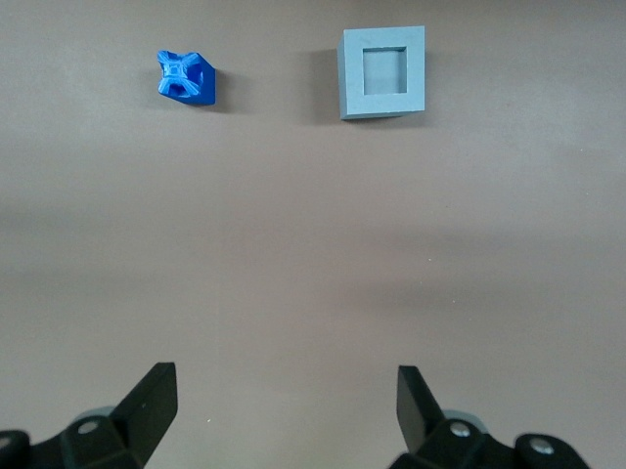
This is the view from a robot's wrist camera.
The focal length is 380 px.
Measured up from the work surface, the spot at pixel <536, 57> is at 0 millimeters.
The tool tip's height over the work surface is 380 millimeters.
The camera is 522 millimeters above the work surface.
